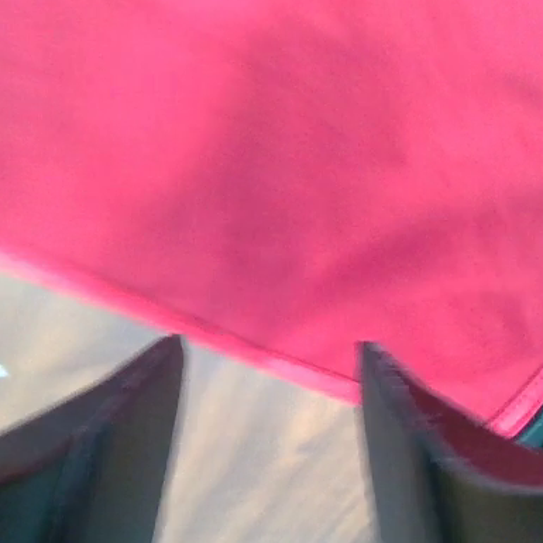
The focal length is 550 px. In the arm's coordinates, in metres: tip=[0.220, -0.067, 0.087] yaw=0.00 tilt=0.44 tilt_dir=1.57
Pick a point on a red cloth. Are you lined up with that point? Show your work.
Red cloth: at (292, 138)
Spot straight below the gripper: (276, 255)
Offset right in the picture: about 0.006 m
Offset up in the picture: about 0.045 m
Picture right, in the arm's axes = (cos(yaw), sin(yaw)) = (cos(0.00), sin(0.00)) = (1.000, 0.000)
Picture up, in the arm's axes = (-sin(yaw), cos(yaw)) = (0.000, 1.000)
Move = offset right * picture right + offset up * picture up = 0.006 * (1.000, 0.000) + 0.045 * (0.000, 1.000) = (0.006, 0.045) m
Target = tip + move = (0.220, -0.067) + (0.006, 0.045) = (0.226, -0.022) m
Distance to move = sqrt(0.006^2 + 0.045^2) = 0.045 m
Lined up (within 0.02 m)? 0.045 >= 0.02, so no
